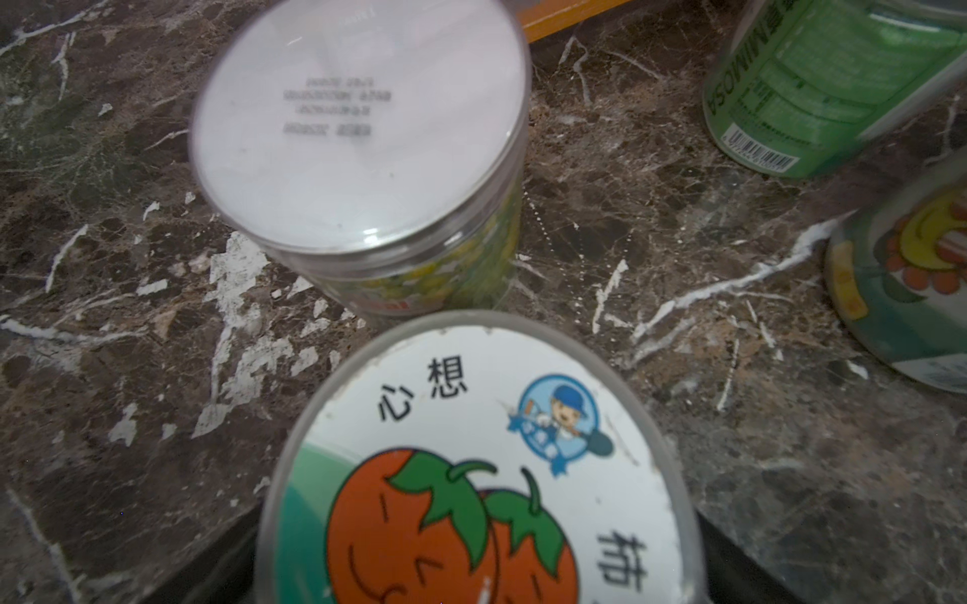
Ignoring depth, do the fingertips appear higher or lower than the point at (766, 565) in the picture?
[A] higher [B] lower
A
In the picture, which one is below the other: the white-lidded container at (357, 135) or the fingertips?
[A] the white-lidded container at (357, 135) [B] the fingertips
B
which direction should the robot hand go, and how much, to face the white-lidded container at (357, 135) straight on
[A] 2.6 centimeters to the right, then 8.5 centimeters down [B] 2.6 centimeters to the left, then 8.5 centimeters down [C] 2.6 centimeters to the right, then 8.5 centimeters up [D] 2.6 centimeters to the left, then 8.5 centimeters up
D
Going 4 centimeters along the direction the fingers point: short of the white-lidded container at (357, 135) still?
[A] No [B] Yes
A
